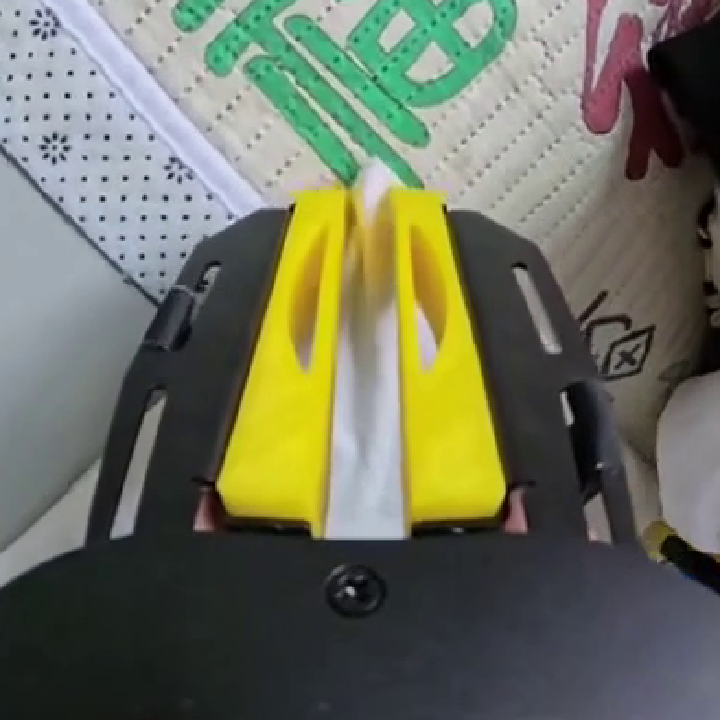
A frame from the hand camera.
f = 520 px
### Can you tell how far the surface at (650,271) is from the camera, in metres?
0.219 m

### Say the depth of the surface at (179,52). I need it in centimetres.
13.0 cm

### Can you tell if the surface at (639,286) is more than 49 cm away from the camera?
No

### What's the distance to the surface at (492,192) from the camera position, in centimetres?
17.8 cm

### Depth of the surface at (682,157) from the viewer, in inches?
7.3 in

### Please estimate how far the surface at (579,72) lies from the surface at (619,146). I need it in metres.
0.037 m

